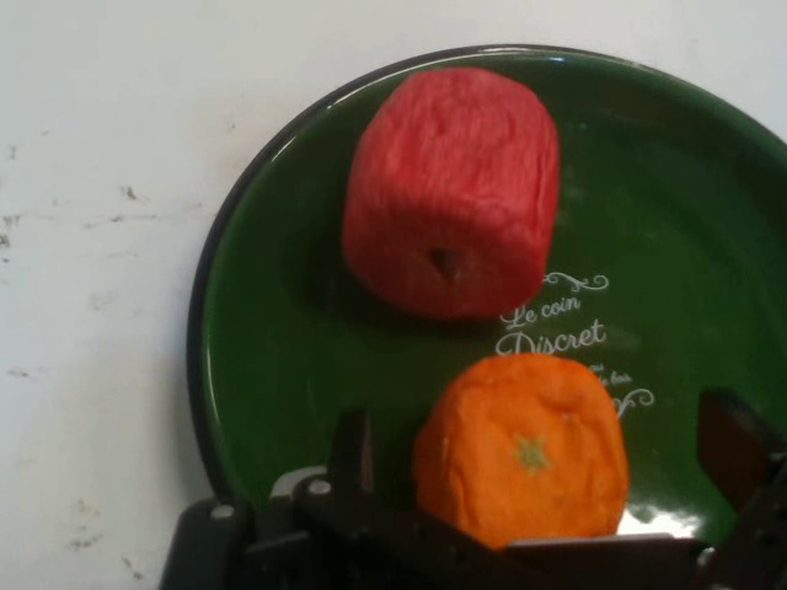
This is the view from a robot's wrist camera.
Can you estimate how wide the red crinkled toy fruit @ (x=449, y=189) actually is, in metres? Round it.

0.06 metres

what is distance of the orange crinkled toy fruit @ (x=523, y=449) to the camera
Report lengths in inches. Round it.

7 inches

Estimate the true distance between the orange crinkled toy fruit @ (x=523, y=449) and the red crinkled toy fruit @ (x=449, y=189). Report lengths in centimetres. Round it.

7 centimetres

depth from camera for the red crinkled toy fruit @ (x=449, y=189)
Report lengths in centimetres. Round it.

21 centimetres

